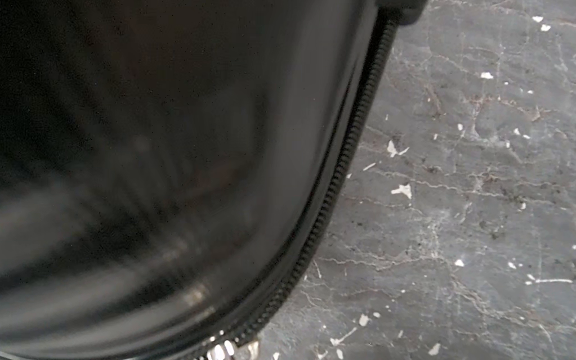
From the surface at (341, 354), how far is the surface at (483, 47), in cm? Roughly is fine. I get 20 centimeters.
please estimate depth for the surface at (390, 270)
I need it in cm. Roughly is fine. It's 20 centimeters away.
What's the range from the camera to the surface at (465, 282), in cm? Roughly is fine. Depth: 20 centimeters.
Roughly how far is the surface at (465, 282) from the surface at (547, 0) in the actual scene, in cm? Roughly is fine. About 19 centimeters, straight-line.
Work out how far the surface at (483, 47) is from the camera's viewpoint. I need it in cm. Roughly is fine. It's about 26 centimeters away.
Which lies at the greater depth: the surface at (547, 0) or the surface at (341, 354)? The surface at (547, 0) is further.
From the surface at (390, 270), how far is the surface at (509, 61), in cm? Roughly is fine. Around 15 centimeters.
